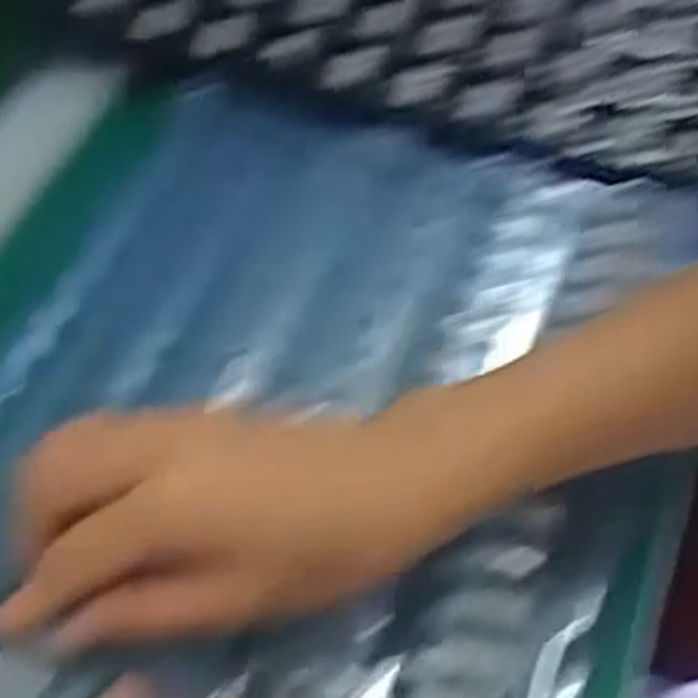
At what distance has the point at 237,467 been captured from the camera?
13.67 inches

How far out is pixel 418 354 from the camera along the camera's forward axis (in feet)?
1.540

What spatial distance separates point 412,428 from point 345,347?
11.1cm

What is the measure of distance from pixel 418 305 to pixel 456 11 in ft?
0.579

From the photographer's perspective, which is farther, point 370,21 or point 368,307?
point 370,21

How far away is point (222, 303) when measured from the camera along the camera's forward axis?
470mm

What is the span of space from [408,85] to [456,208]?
0.077 metres

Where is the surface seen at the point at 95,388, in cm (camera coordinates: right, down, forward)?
(-9.4, 1.5, 44.9)

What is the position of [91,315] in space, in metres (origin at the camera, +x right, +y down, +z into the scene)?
(-0.098, -0.013, 0.466)

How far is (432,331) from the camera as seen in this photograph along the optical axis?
0.472m

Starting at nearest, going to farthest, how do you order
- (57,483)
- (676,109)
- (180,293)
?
(57,483), (180,293), (676,109)

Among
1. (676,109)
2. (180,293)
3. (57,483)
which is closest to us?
(57,483)

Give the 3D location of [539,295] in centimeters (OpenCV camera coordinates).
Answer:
(7.5, -2.1, 48.2)

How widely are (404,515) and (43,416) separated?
0.160 m

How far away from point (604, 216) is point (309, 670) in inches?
9.01

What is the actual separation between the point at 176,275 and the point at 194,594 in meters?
0.163

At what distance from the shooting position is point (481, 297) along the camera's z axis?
48.0cm

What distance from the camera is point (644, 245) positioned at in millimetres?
487

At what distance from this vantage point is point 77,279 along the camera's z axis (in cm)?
48.1

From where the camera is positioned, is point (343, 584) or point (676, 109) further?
point (676, 109)

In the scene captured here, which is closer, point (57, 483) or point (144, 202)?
point (57, 483)

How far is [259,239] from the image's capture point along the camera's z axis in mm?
490

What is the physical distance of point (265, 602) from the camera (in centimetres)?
35.3
